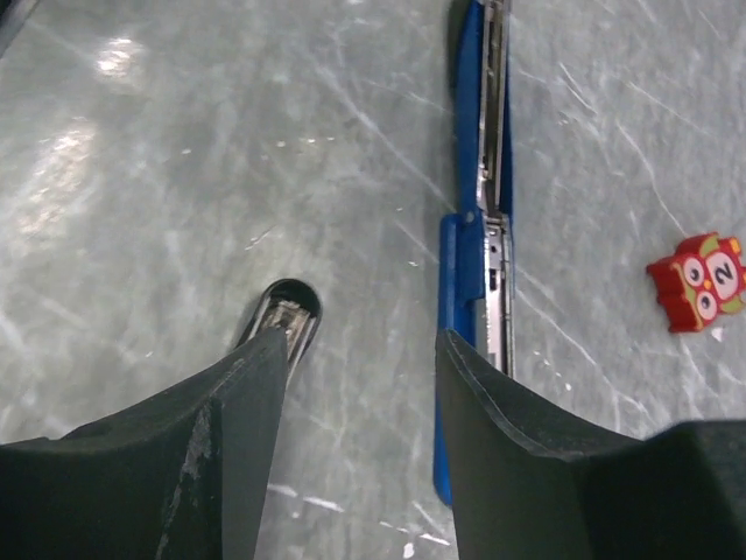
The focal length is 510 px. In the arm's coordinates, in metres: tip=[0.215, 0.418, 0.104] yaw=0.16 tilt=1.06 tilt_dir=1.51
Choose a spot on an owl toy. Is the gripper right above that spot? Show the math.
Owl toy: pixel (703, 279)
Going straight down, the gripper lands at: (301, 344)
Gap right in the picture: about 0.261 m
Gap up in the picture: about 0.044 m
Picture right, in the arm's axes = (cos(yaw), sin(yaw)) = (cos(0.16), sin(0.16)) = (0.987, 0.159)
Picture up, in the arm's axes = (-sin(yaw), cos(yaw)) = (-0.159, 0.987)
Move = gap right * picture right + gap up * picture up = 0.261 * (0.987, 0.159) + 0.044 * (-0.159, 0.987) = (0.251, 0.085) m
Goal = tip + move = (0.215, 0.418) + (0.251, 0.085) = (0.466, 0.503) m
Length of the move = sqrt(0.251^2 + 0.085^2) = 0.265 m
Lined up (within 0.02 m)? 0.265 >= 0.02, so no
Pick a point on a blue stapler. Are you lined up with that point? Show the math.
Blue stapler: pixel (476, 230)
Going straight down, the gripper lands at: (301, 344)
Gap right in the picture: about 0.088 m
Gap up in the picture: about 0.058 m
Picture right, in the arm's axes = (cos(yaw), sin(yaw)) = (cos(0.16), sin(0.16)) = (0.987, 0.159)
Picture up, in the arm's axes = (-sin(yaw), cos(yaw)) = (-0.159, 0.987)
Move = gap right * picture right + gap up * picture up = 0.088 * (0.987, 0.159) + 0.058 * (-0.159, 0.987) = (0.078, 0.071) m
Goal = tip + move = (0.215, 0.418) + (0.078, 0.071) = (0.293, 0.489) m
Length of the move = sqrt(0.078^2 + 0.071^2) = 0.105 m
Lined up (within 0.02 m)? 0.105 >= 0.02, so no
